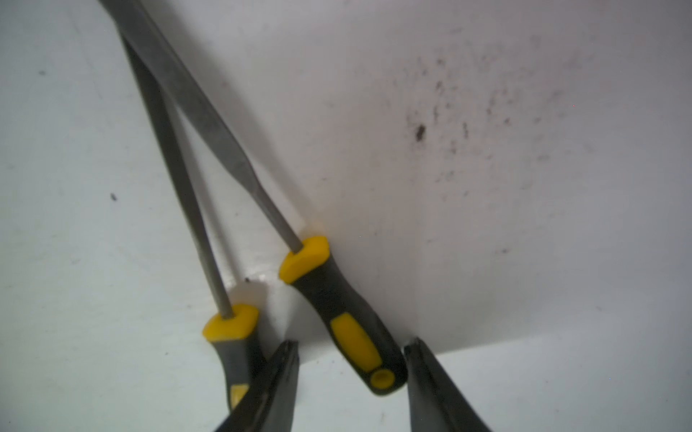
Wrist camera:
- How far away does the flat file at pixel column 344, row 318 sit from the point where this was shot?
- The flat file at pixel column 344, row 318 has a depth from the camera of 0.081 m.
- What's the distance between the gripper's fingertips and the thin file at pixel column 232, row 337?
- The thin file at pixel column 232, row 337 is located 0.043 m from the end effector's fingertips.
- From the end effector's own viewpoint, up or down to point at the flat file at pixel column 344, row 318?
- Judging by the wrist camera, the tool tip reaches alignment with the flat file at pixel column 344, row 318 by moving up.
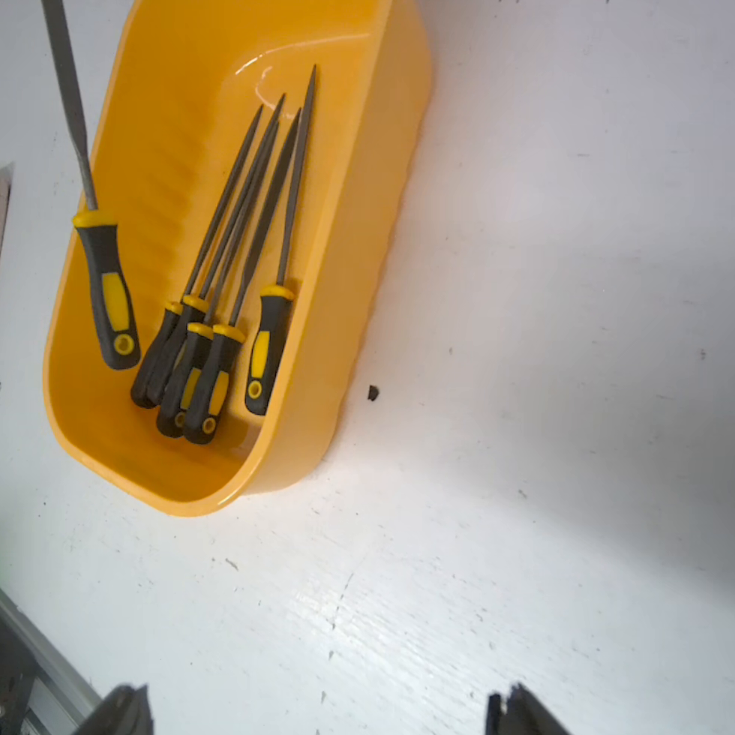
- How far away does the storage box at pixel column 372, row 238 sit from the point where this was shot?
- The storage box at pixel column 372, row 238 has a depth from the camera of 0.214 m.
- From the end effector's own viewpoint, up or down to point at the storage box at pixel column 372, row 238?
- Judging by the wrist camera, the tool tip reaches alignment with the storage box at pixel column 372, row 238 by moving up.
